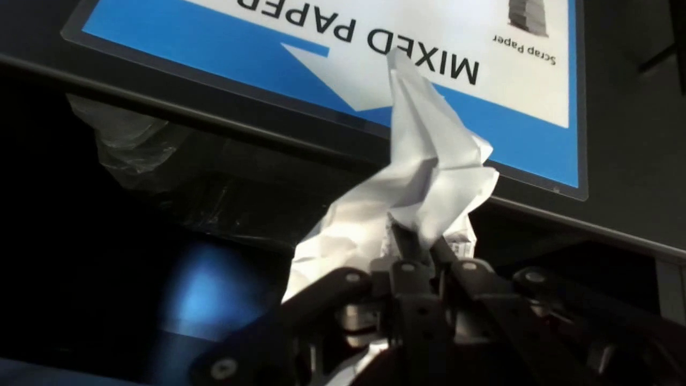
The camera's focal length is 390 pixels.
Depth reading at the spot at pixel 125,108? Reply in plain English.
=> I'd say 0.201 m.
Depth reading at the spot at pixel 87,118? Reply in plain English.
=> I'd say 0.263 m.
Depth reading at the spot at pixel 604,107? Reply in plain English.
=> I'd say 0.261 m.
